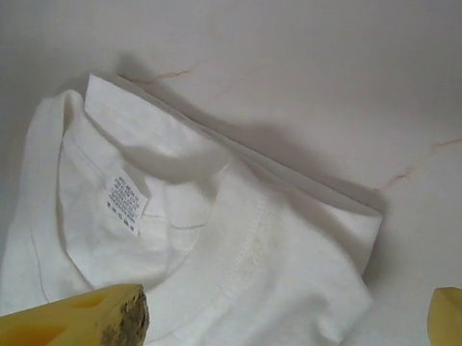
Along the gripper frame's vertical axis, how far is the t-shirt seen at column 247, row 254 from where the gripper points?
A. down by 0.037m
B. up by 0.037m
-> A
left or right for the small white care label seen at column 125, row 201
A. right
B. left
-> B
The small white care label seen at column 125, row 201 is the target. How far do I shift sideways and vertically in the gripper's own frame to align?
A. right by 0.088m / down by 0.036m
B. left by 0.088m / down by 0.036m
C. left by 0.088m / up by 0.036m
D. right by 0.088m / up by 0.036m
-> B
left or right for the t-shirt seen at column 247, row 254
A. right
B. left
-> B
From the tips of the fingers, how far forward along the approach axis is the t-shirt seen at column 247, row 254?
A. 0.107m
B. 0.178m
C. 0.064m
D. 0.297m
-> C
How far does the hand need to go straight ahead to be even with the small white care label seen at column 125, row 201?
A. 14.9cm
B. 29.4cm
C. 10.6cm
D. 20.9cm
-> C
